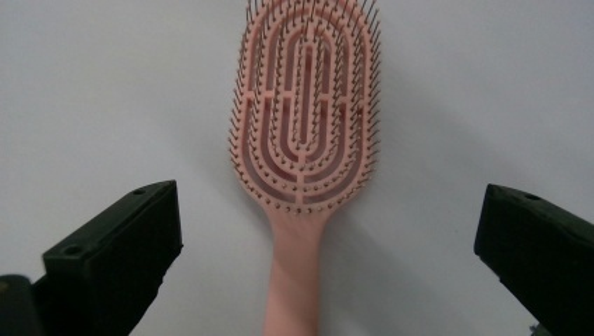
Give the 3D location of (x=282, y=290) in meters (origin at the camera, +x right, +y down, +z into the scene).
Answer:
(-0.006, 0.054, 0.135)

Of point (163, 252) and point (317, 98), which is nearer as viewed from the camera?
point (163, 252)

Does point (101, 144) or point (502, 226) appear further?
point (101, 144)

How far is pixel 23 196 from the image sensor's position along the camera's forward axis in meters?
0.155

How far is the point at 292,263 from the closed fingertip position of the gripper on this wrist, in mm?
43

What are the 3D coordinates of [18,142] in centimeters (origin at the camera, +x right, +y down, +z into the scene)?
(-14.5, -1.3, 15.8)

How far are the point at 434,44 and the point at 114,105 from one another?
0.179 m

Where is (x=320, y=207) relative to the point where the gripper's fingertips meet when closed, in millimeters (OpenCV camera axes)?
(2, 12, 26)

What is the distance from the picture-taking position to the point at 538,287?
2.78 inches

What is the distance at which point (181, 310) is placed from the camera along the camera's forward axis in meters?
0.148

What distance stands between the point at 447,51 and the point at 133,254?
0.179 metres

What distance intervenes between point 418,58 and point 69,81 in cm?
19.1

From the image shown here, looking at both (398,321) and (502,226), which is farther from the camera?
(398,321)

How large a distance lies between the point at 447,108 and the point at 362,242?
86 millimetres

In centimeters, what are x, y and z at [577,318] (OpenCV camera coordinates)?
(5.8, 3.1, 6.2)

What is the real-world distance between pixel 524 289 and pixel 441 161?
3.72 inches

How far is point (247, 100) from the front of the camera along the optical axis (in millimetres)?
155

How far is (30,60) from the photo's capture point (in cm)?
16.4

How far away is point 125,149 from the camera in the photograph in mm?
159

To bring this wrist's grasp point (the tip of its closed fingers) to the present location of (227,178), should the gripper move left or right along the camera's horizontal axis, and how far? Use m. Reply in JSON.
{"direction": "left", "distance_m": 0.044}

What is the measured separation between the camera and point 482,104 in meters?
0.165

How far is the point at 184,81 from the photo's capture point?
164 millimetres

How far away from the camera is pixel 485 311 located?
0.150 metres

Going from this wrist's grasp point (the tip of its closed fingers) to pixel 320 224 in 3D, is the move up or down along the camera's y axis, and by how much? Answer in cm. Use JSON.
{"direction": "down", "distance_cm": 1.9}

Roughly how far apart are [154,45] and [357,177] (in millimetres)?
131
